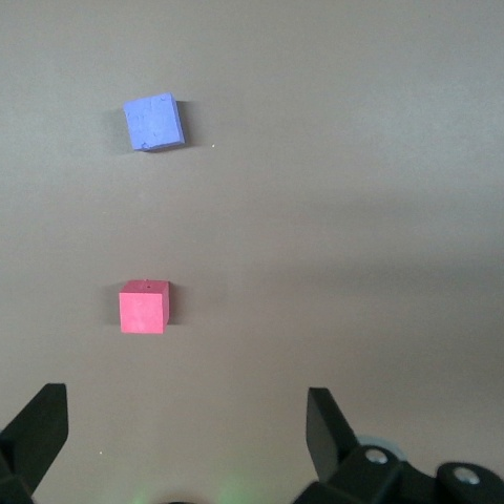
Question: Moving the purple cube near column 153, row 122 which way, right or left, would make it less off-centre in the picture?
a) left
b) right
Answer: b

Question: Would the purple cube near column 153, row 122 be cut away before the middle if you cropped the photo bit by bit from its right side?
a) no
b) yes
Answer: a

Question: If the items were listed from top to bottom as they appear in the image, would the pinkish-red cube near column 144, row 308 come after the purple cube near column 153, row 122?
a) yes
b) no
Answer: a

